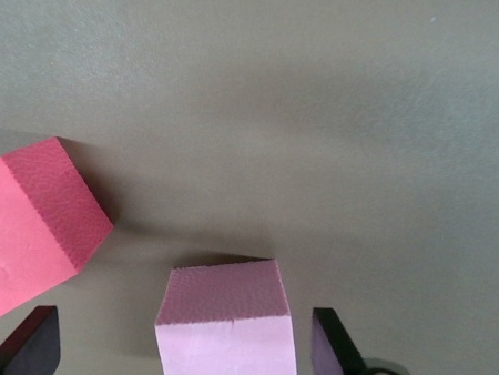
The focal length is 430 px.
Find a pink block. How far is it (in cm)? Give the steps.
Pixel: (225, 343)
Edge pixels: (161, 356), (294, 343)
Size in the image = sqrt((294 - 161)**2 + (356 - 343)**2) = 134 px
Actual size ~ 6.0 cm
Distance from the camera = focal length * actual size / size in the image = 430 * 6.0 / 134 = 19.3 cm
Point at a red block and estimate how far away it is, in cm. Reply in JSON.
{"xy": [4, 232], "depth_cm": 18.3}
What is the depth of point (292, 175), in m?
0.234
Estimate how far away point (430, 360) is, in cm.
25.5
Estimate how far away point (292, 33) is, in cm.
21.8
